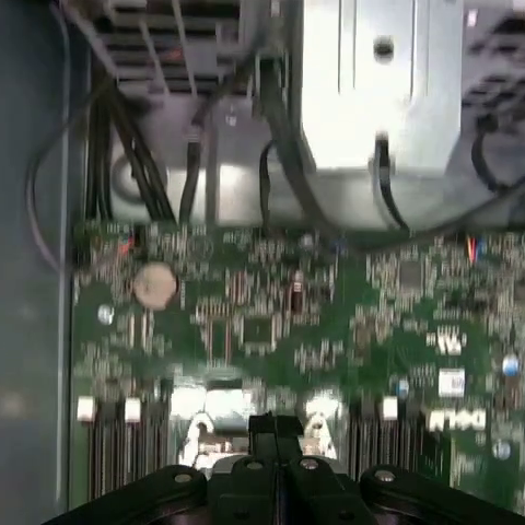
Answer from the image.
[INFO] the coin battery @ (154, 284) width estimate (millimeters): 20
